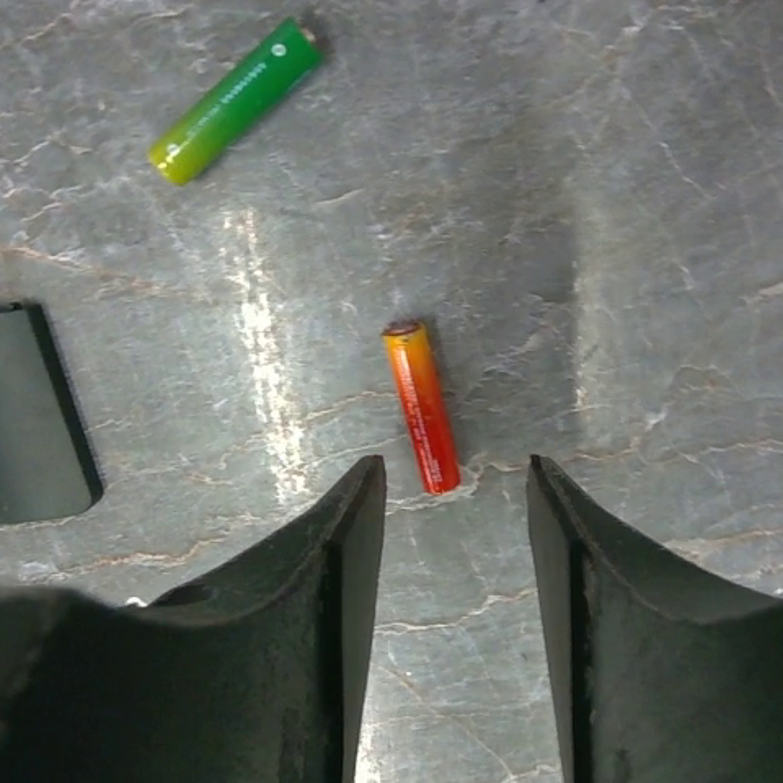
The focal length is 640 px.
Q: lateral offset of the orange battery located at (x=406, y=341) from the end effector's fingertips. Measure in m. 0.01 left
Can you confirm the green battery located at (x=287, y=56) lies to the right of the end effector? No
